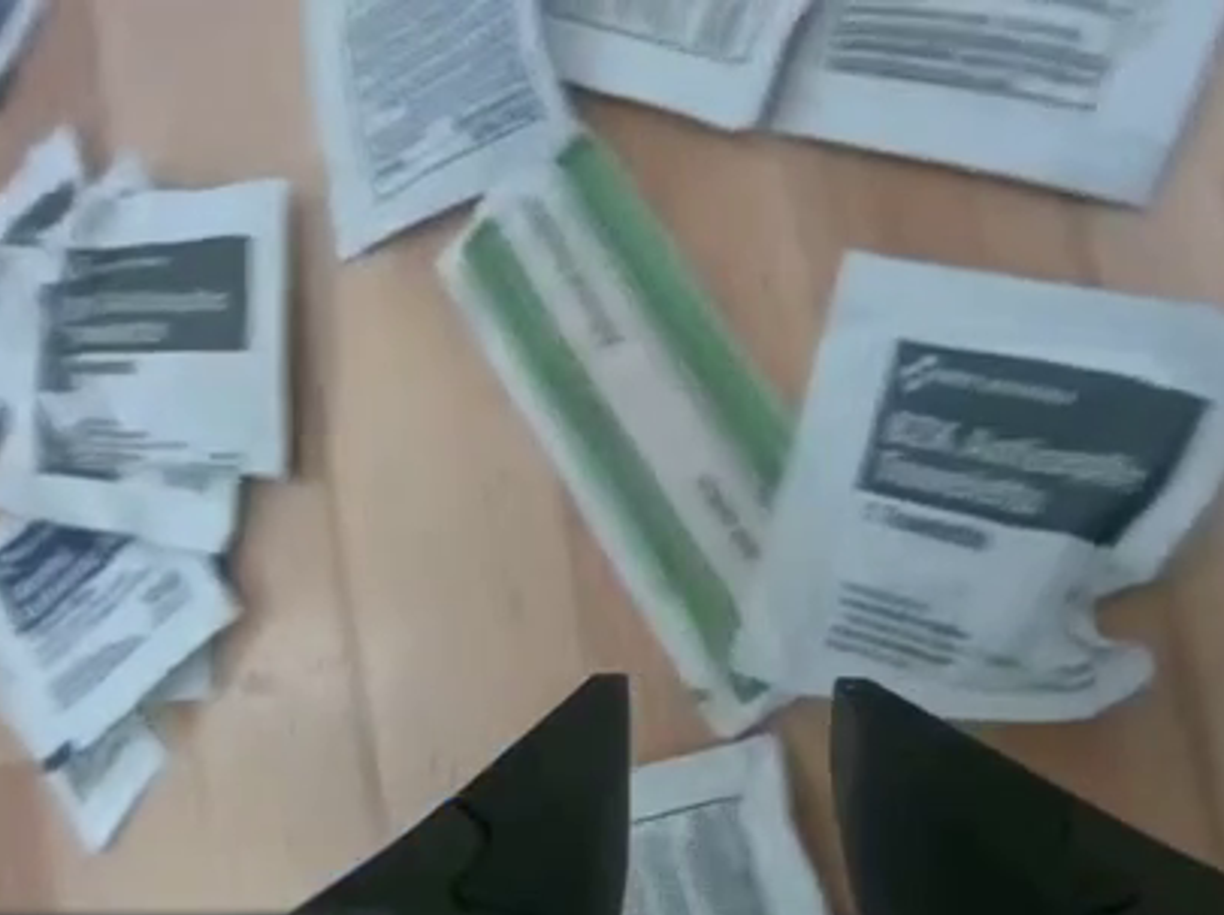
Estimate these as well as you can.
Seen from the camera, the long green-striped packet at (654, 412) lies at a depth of 14.1 centimetres.
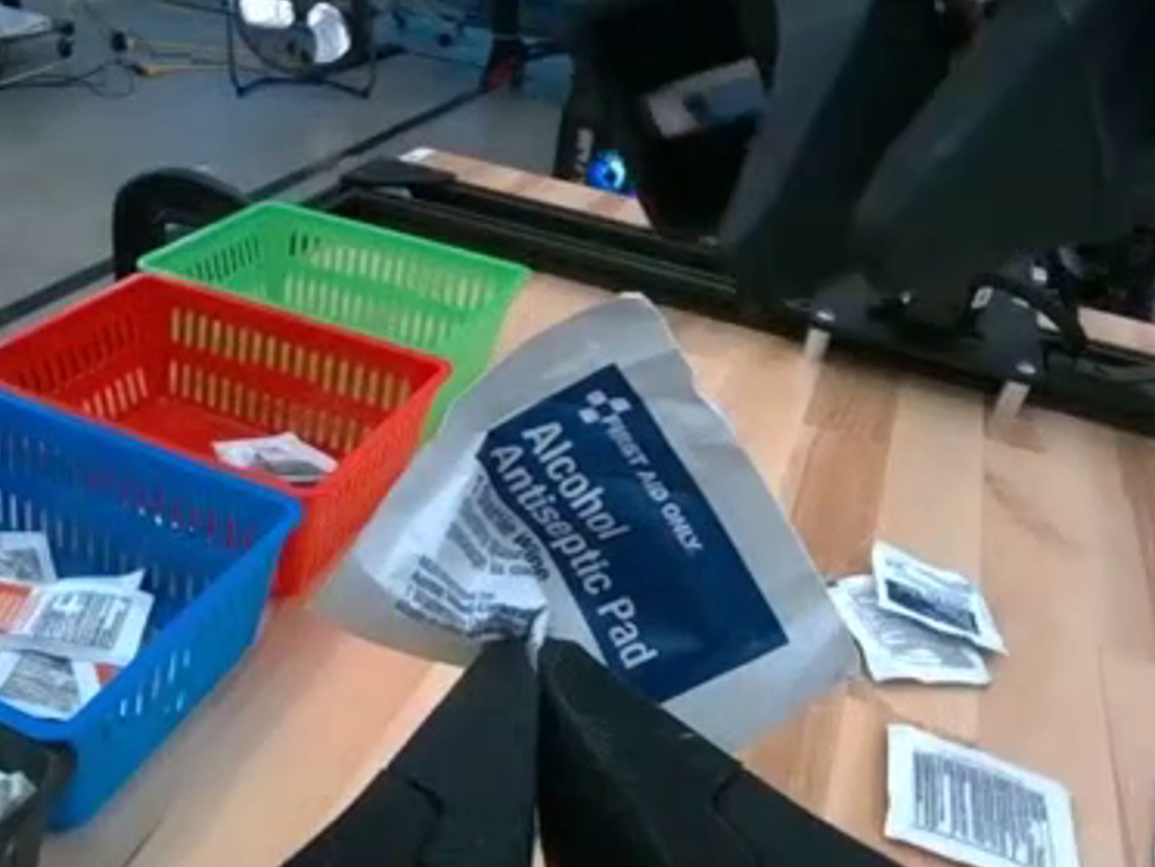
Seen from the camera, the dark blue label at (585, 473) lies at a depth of 9.7 centimetres.
